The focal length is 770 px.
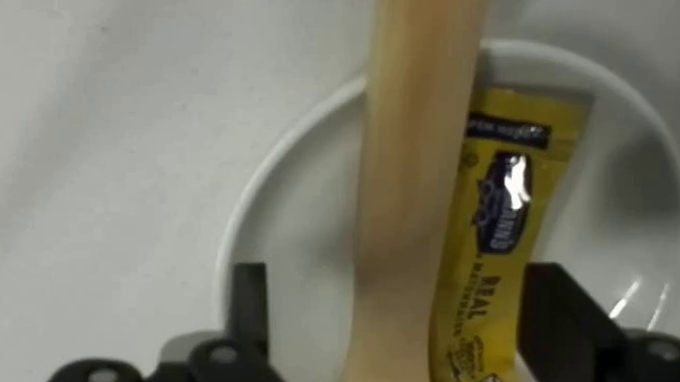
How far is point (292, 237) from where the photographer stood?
0.635 feet

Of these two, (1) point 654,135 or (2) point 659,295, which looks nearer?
(1) point 654,135

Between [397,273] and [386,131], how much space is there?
37 millimetres

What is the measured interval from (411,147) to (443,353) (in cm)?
6.2

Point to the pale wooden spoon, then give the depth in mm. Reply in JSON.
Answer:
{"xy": [418, 141], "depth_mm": 175}

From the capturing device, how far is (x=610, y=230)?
20.7 centimetres

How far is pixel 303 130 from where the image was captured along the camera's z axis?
18.0cm

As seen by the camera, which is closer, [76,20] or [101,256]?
[76,20]

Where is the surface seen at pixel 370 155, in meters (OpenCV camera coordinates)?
(0.007, -0.008, 0.180)

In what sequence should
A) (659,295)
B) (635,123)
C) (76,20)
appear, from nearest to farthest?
(76,20) → (635,123) → (659,295)

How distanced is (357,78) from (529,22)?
0.04 m

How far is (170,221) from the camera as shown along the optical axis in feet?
0.63

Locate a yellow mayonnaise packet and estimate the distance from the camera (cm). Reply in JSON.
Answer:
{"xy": [497, 246], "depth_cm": 19.0}

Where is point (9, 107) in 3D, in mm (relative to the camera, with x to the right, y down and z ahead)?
(-76, -19, 172)

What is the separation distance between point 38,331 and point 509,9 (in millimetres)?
144

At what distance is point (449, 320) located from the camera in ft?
0.67

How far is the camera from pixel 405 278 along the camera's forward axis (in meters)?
0.19

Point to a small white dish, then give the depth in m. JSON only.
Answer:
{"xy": [296, 171], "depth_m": 0.186}

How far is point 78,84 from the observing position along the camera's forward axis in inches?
6.81

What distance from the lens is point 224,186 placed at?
0.19 metres
